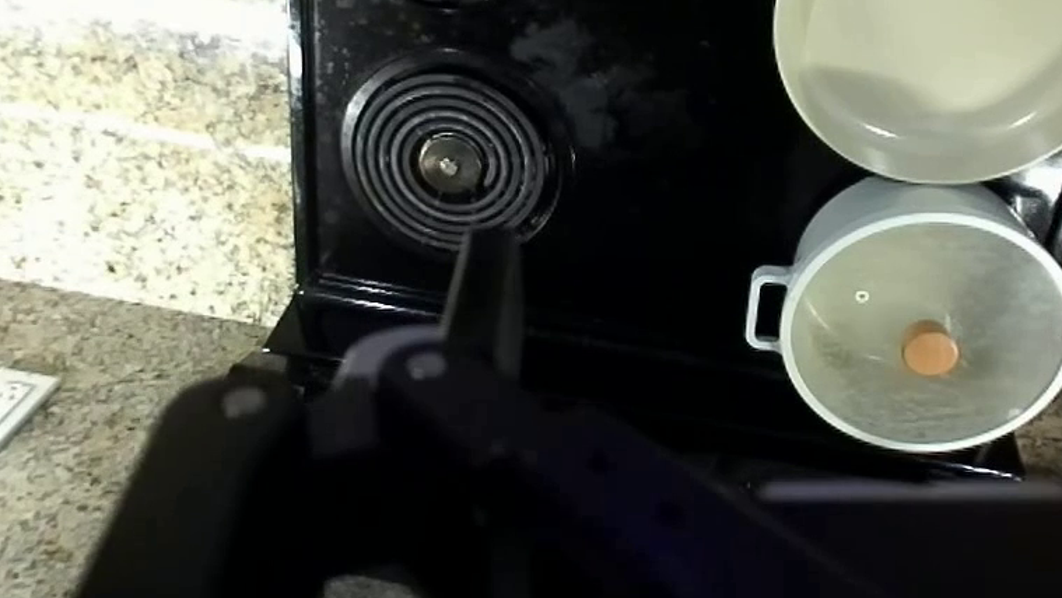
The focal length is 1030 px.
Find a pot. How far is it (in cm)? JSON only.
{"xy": [918, 341], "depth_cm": 86.1}
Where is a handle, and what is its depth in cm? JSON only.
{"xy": [768, 277], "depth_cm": 89.9}
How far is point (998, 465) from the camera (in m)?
0.963
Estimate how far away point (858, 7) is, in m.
0.858
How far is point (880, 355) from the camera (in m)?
0.906
